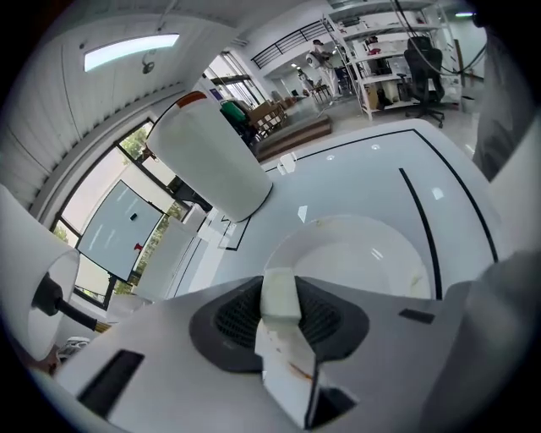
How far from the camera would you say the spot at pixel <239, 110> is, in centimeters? 279.4 centimeters from the camera.
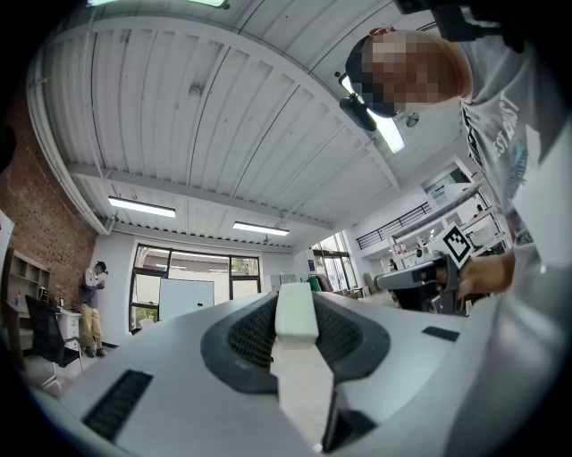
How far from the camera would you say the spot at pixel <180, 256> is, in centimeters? 263.4 centimeters from the camera.
